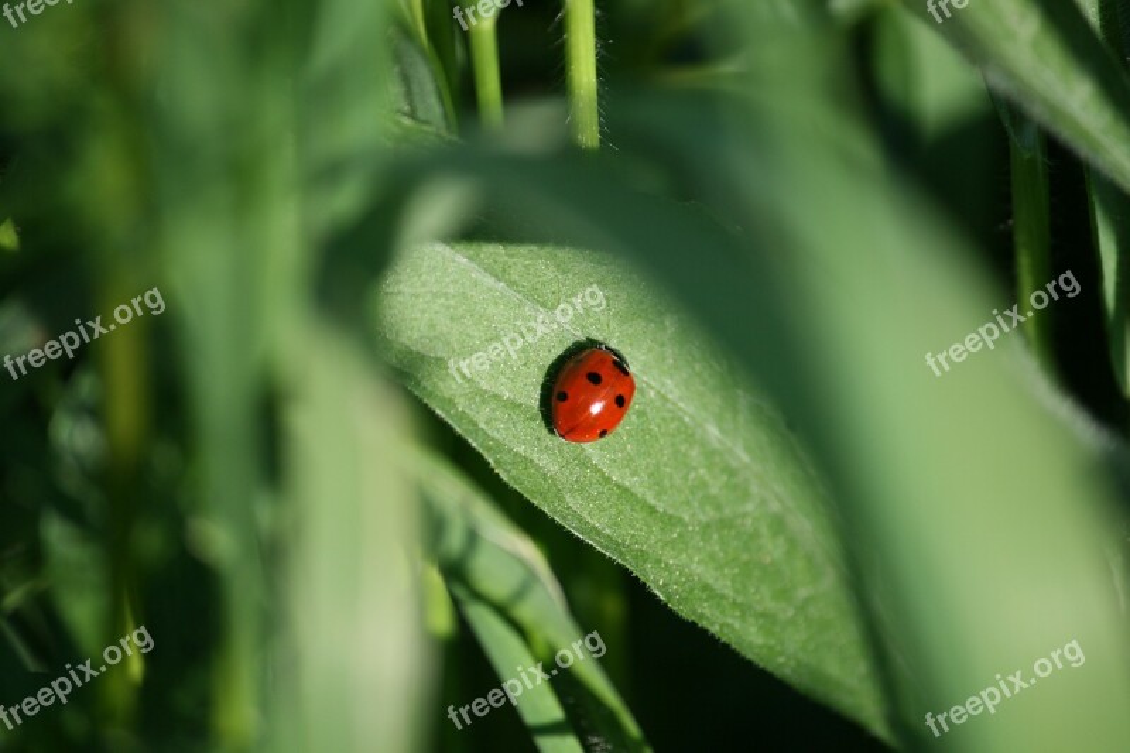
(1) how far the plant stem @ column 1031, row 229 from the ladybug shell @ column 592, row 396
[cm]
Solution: around 3.6 centimeters
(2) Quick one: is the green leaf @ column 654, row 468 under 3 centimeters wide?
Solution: yes
